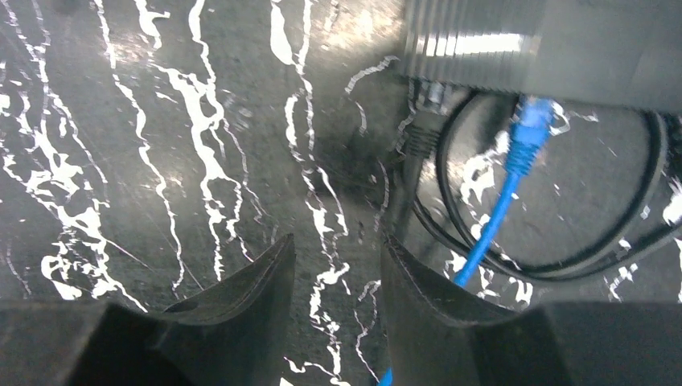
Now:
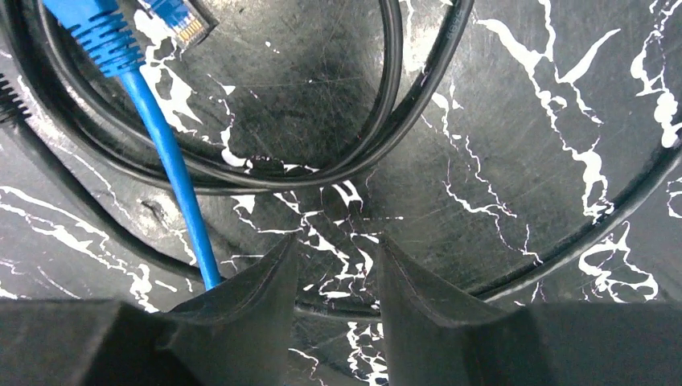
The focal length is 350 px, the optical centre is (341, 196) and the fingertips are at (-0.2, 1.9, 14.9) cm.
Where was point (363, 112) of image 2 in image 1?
[574, 251]
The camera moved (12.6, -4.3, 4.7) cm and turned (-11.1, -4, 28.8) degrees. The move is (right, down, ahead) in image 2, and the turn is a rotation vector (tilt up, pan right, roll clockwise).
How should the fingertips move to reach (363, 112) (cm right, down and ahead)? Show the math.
Same point in image 1: (574, 251)
Lens distortion: small
Without the rotation = (574, 251) rotated by (11.1, 4, -28.8) degrees = (596, 53)
Disparity in x = 596 − 363 = 233 px
Pixels from centre = 596 − 341 = 255 px
Depth = (focal length × move right − pixels from centre × move ahead) / disparity = (350 × 12.6 − 255 × 4.7) / 233 = (4410 − 1198.5) / 233 = 3211.5 / 233 = 13.8 cm
Right of the camera = (x − centre x) × depth / focal length = (363 − 341) × 13.8 / 350 = 0.9 cm
Down from the camera = (y − centre y) × depth / focal length = (112 − 196) × 13.8 / 350 = -3.3 cm
Offset = (right, down, depth) − fingertips = (0.9, -3.3, 13.8) − (-0.2, 1.9, 14.9) = (1.1, -5.2, -1.1) cm
If I closed now, would that point be between the fingertips? no
